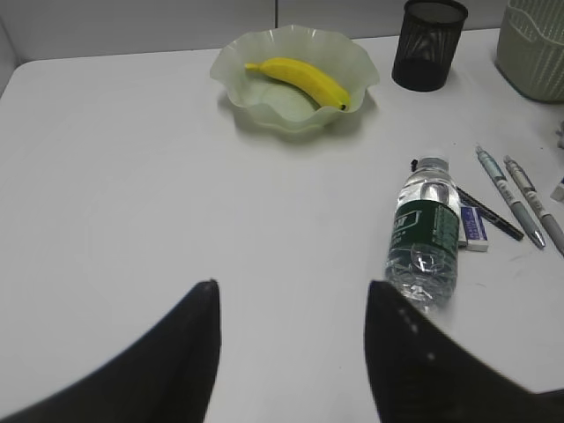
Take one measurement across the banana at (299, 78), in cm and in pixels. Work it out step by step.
Actual size ≈ 3.4 cm
Edges: (296, 86), (307, 64)
Size in the image = √((307 - 296)² + (86 - 64)²) = 25 px
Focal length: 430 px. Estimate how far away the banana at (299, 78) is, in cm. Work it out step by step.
Depth = focal length × actual size / size in the image = 430 × 3.4 / 25 = 58.5 cm
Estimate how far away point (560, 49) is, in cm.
53.2
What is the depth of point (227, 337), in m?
0.368
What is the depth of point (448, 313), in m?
0.387
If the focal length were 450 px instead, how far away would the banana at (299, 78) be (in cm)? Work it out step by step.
Depth = focal length × actual size / size in the image = 450 × 3.4 / 25 = 61.2 cm
